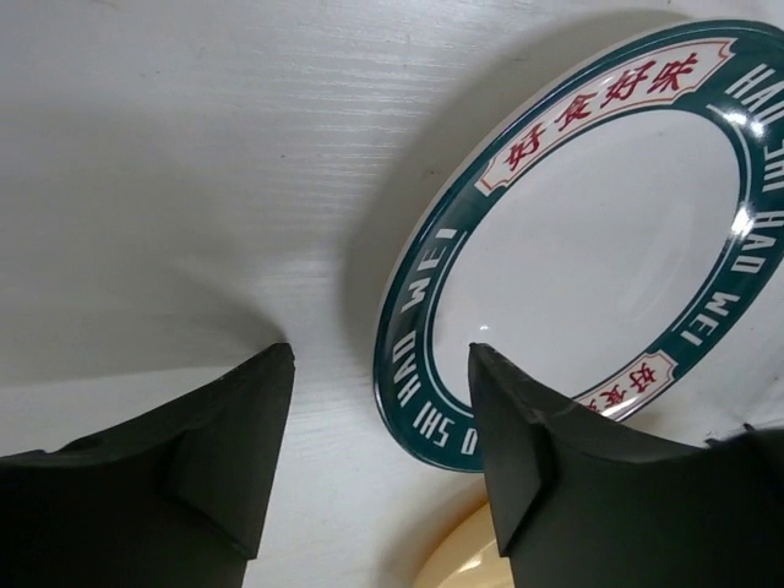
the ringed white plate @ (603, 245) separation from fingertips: 3.5 inches
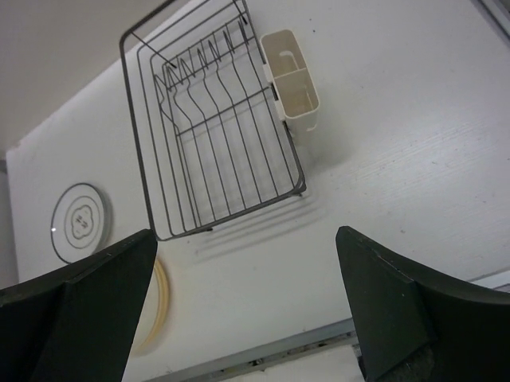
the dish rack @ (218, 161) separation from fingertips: 17.3 inches
